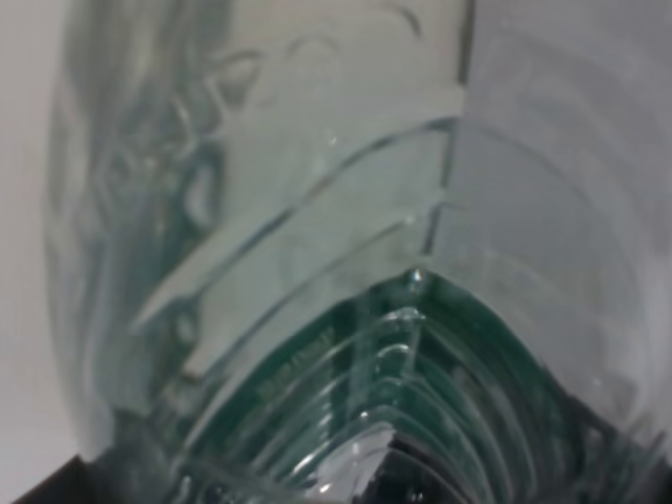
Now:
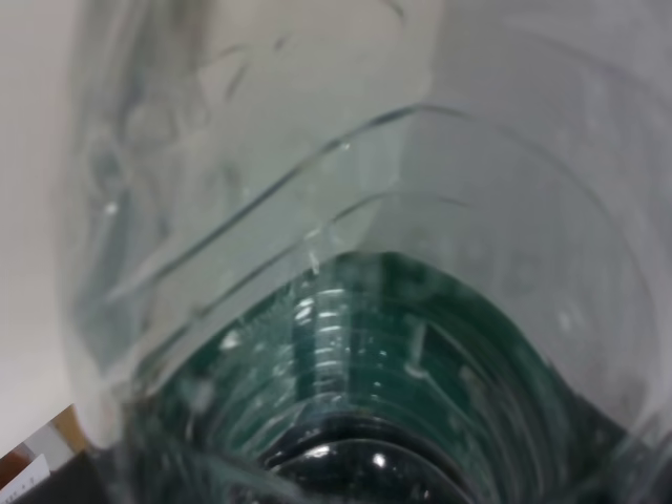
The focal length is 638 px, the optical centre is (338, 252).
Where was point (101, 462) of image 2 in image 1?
on the gripper
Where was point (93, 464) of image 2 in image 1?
on the gripper
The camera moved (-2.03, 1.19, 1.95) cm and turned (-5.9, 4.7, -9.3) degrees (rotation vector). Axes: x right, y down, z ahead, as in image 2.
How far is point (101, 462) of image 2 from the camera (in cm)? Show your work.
Match in image 1: it moves with the camera, so can't triangulate
Depth by eye ≈ 9.7 cm
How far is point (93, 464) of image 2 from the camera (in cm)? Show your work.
Match in image 1: it moves with the camera, so can't triangulate
Depth by eye ≈ 9.3 cm
